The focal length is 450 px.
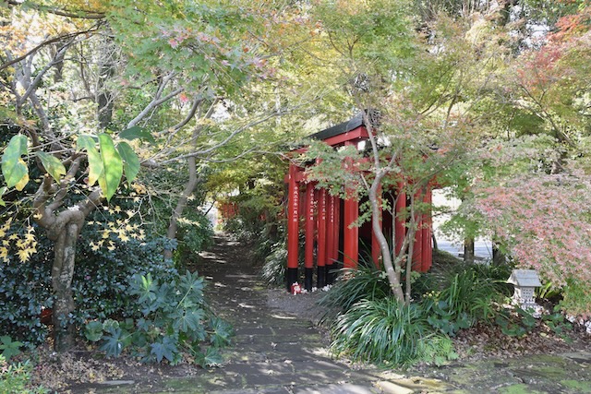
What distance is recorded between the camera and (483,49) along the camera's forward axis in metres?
5.82

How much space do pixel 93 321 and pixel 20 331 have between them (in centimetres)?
66

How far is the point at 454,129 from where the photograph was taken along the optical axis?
17.0ft

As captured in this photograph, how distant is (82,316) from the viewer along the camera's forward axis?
4.57 m

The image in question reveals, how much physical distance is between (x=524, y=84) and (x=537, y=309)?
315 centimetres

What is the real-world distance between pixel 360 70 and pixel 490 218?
2.45m

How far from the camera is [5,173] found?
106 cm

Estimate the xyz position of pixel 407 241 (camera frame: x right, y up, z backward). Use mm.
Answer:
(1502, -593, -6078)

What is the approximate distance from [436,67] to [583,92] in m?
3.19

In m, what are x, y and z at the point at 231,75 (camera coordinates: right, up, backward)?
(-0.49, 0.94, -3.50)

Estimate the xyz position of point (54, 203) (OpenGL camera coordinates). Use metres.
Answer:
(-2.19, -0.06, -4.13)

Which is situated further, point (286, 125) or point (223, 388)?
point (286, 125)

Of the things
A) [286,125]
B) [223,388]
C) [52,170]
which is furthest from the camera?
[286,125]

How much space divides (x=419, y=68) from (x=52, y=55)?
15.9 ft

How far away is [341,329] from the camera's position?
216 inches

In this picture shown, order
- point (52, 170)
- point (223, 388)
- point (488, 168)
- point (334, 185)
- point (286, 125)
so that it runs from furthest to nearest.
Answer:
1. point (286, 125)
2. point (334, 185)
3. point (488, 168)
4. point (223, 388)
5. point (52, 170)

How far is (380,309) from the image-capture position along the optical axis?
5477 mm

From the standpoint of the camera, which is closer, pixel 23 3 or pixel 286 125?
pixel 23 3

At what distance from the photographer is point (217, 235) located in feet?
73.4

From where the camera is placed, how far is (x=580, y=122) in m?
7.12

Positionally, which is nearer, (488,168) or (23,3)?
(23,3)

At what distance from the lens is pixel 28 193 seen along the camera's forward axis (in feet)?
15.3

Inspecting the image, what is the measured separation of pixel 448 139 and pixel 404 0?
1858mm
